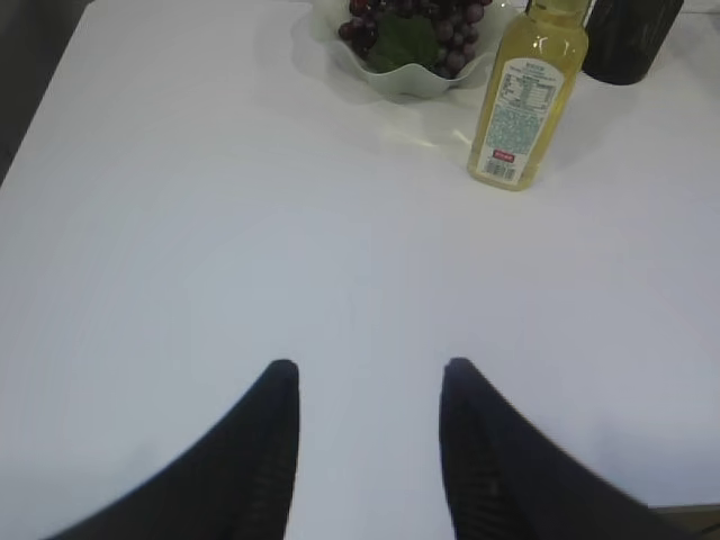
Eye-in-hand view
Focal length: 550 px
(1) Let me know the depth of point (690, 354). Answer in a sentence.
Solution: I'd estimate 39.9cm.
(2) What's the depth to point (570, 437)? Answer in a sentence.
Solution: Point (570, 437) sits about 35.8cm away.
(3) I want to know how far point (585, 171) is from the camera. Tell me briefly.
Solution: Close to 51.0cm.
